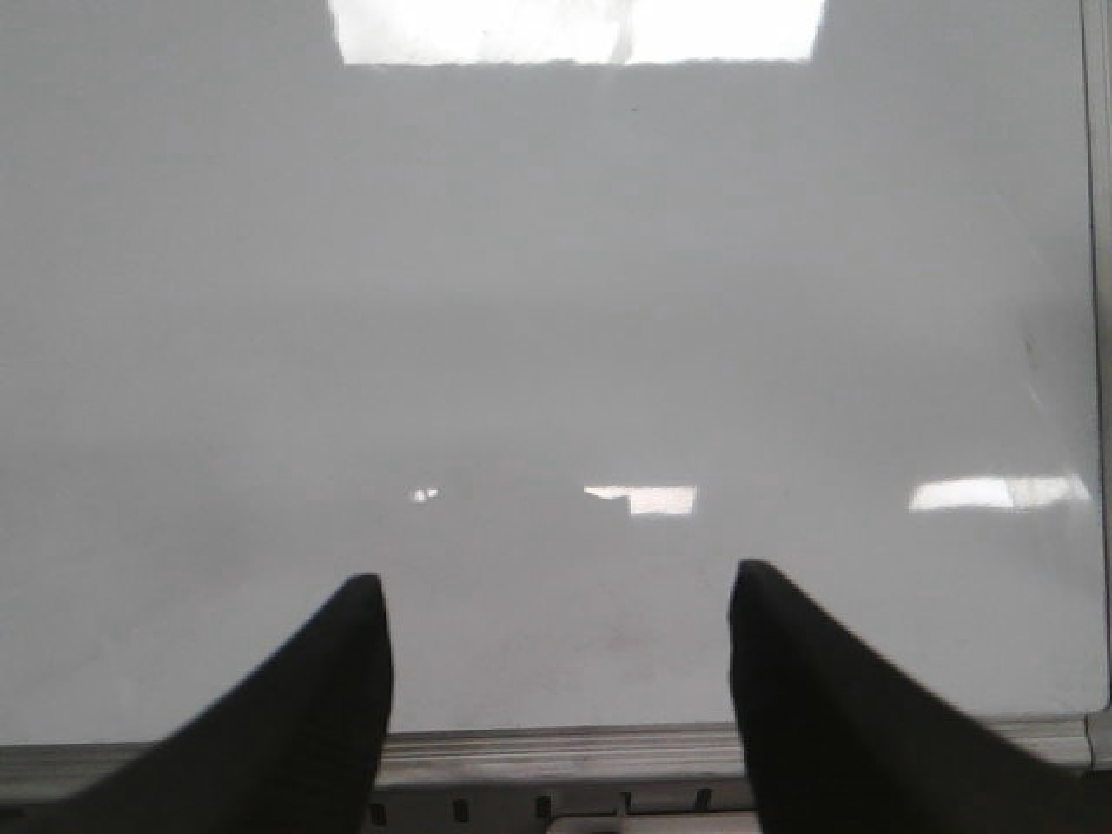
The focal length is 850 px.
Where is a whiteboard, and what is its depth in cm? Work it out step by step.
Location: (539, 346)
Endpoints: (553, 65), (553, 725)
Apparent span = 725 - 65 = 660 px
True span ≈ 24.3 cm
Depth = focal length · true span / apparent span = 850 · 24.3 / 660 = 31.3 cm
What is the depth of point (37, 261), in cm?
30.4
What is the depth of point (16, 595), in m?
0.301
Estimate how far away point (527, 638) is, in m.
0.311
